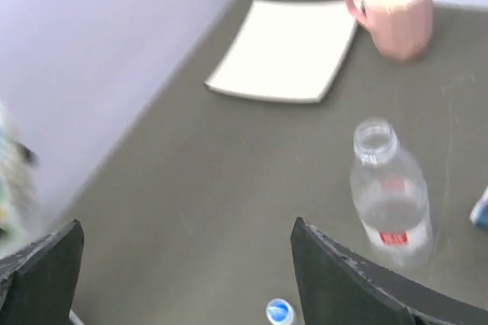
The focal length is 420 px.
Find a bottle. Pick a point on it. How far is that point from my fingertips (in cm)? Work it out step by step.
Where the fingertips would meet: at (187, 229), depth ≈ 14.9 cm
Bottle: at (388, 184), depth ≈ 34.7 cm
Ahead = object depth - fingertip depth = 34.7 - 14.9 = 19.8 cm
Right of the fingertips ≈ 16.1 cm
Down from the fingertips ≈ -1.0 cm
Total distance = √(ahead² + right² + down²) = √(19.8² + 16.1² + (-1.0)²) = 25.5 cm
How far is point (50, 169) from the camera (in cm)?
78.8
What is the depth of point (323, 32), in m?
0.70
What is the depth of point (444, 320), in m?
0.07
